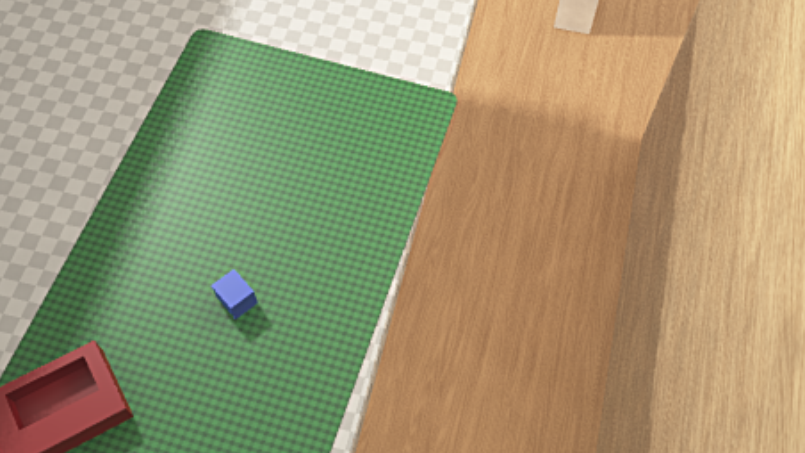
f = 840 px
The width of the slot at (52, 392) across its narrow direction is 3.9 cm.
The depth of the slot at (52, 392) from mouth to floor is 2.0 cm.
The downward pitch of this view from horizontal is 60°.
